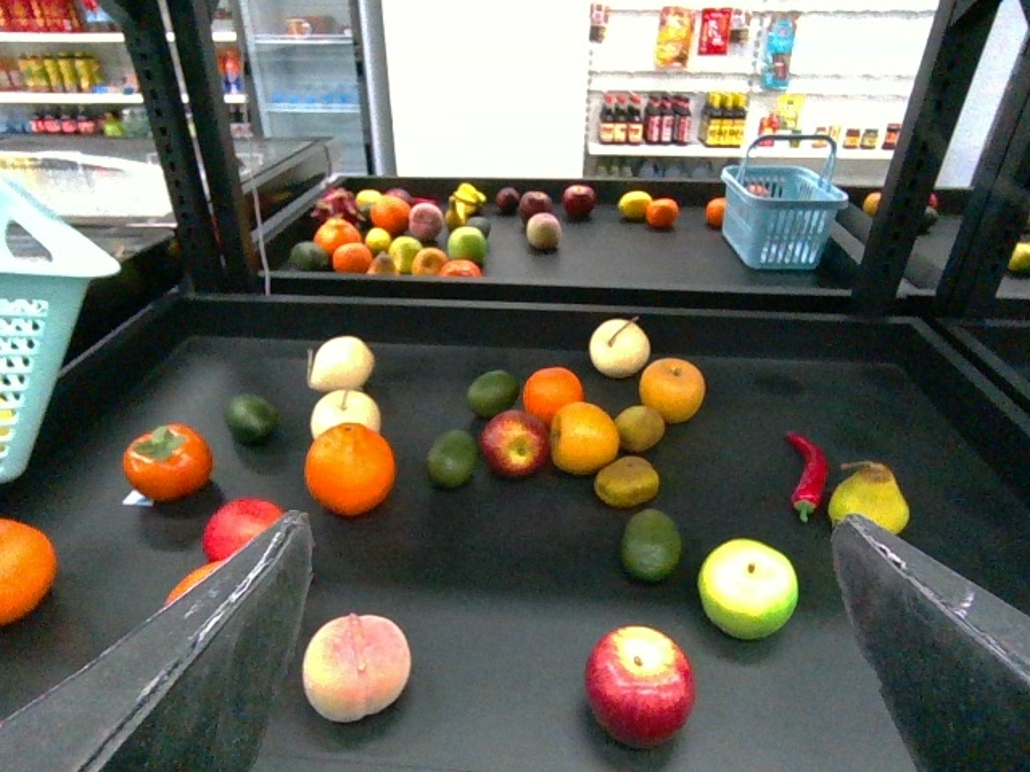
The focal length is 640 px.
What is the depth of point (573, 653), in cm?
55.9
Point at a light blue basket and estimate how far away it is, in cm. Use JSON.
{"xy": [32, 338], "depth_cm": 59.0}
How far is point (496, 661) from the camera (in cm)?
55.1
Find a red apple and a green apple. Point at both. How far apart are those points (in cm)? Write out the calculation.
Red apple: at (639, 685), depth ~ 46.3 cm
Green apple: at (749, 587), depth ~ 55.1 cm
Gap across the image ~ 12.0 cm
Depth gap = 55.1 - 46.3 = 8.8 cm
Distance = sqrt(gap across the image**2 + depth gap**2) = sqrt(12.0**2 + 8.8**2) = 14.9 cm
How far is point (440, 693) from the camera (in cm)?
52.6
